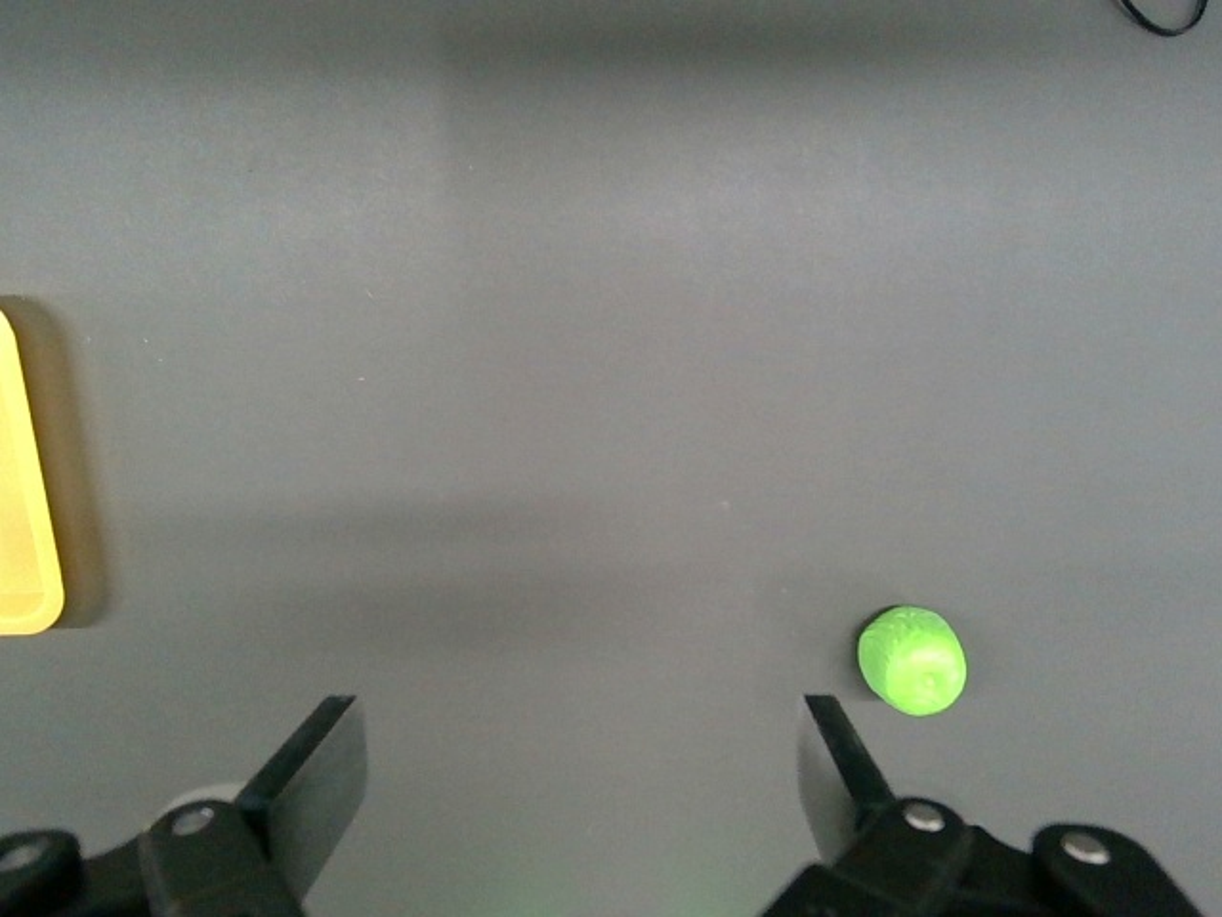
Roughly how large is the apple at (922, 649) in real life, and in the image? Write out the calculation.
Real size: about 7.4 cm
Opposite edges: (877, 695), (947, 625)
Size in the image = sqrt((947 - 877)^2 + (695 - 625)^2) = 99 px
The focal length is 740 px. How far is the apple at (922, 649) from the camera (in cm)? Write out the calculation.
Distance from the camera = focal length * real size / size in the image = 740 * 7.4 / 99 = 55.3 cm
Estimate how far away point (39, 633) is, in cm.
60.2
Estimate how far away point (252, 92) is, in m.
0.52
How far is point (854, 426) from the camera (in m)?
0.56
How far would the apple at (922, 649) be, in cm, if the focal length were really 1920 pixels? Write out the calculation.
Distance from the camera = focal length * real size / size in the image = 1920 * 7.4 / 99 = 143.5 cm
